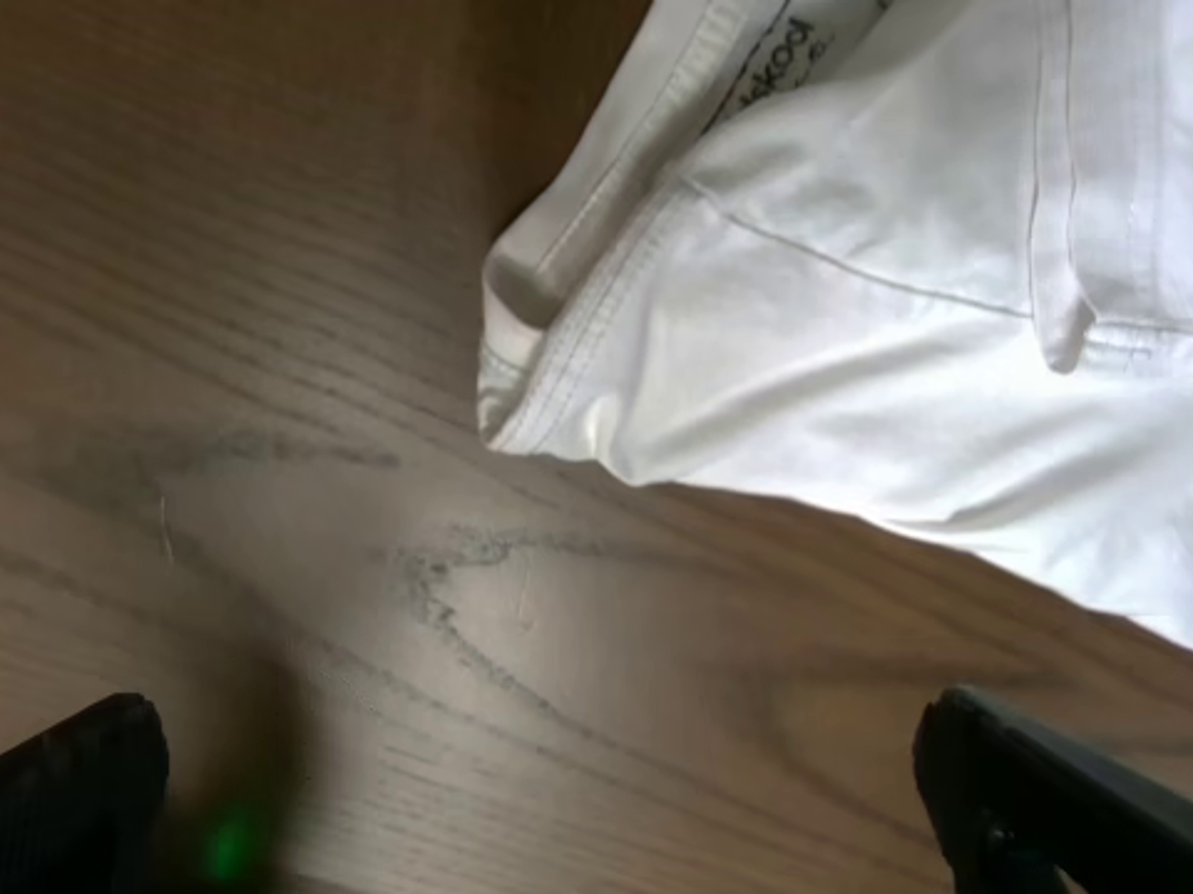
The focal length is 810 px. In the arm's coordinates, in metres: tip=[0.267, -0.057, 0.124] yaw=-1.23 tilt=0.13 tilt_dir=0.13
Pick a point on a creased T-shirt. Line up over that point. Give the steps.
Creased T-shirt: at (910, 274)
Going straight down, the gripper lands at: (528, 432)
Offset right in the image: about 0.089 m
Offset up in the image: about 0.042 m
Image right, in the arm's axes = (cos(yaw), sin(yaw)) = (cos(-1.23), sin(-1.23)) = (0.334, -0.942)
Image up, in the arm's axes = (-sin(yaw), cos(yaw)) = (0.942, 0.334)
Move = offset right * image right + offset up * image up = 0.089 * (0.334, -0.942) + 0.042 * (0.942, 0.334) = (0.069, -0.070) m
New position = tip + move = (0.267, -0.057) + (0.069, -0.070) = (0.336, -0.127) m
Length of the move = sqrt(0.069^2 + (-0.070)^2) = 0.098 m
Lined up already (within 0.02 m)? 0.098 >= 0.02, so no
